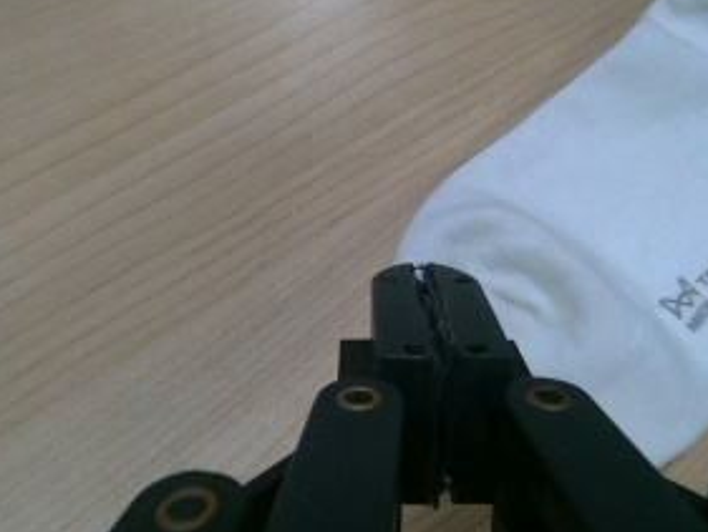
Find the distance between the sock at pixel <646, 215> and the camera. (in cm) Roughly is fine. Number only.
14
What depth does the camera see the spot at pixel <119, 429> at? (in cm) Roughly is fine. Number only.
13
Measure how far the spot at pixel <439, 182> and the sock at pixel <646, 215> are from each other. (in cm) Roughly is fine. Number only.
5
What's the range from the camera to the spot at pixel <673, 142>? (in cm) Roughly is fine. Number only.
15
The spot at pixel <691, 245> and the spot at pixel <439, 182>: which is further from the camera?
spot at pixel <439, 182>
how far apart the spot at pixel <119, 429> and the spot at pixel <673, 142>
(in cm) Roughly is fine. Number only.
16
How far is the spot at pixel <661, 394> from me, looking through this camera? (in cm) Roughly is fine. Number only.
11
Estimate depth: the spot at pixel <542, 384>. (in cm) Roughly is fine. Number only.
7
